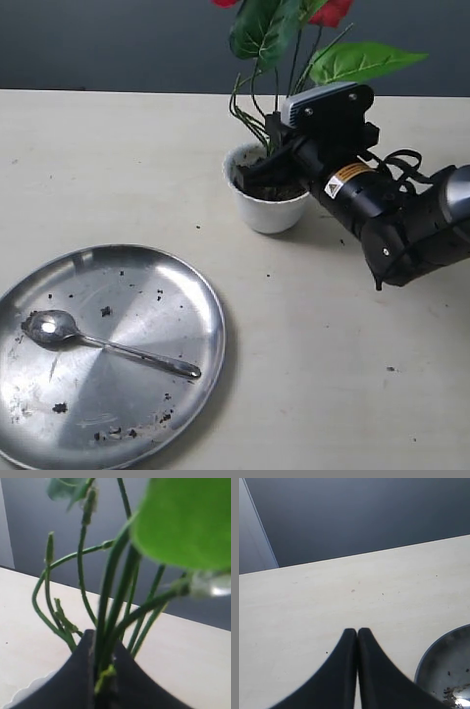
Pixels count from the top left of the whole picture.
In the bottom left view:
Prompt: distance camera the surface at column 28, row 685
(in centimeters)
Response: Looks like 25.8 centimeters.

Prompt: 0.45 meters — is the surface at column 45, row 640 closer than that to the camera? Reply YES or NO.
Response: YES

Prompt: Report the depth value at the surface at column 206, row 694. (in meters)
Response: 0.272 meters.

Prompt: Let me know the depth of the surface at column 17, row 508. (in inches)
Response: Roughly 33.7 inches.

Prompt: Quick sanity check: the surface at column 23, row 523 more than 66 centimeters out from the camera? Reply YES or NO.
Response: YES

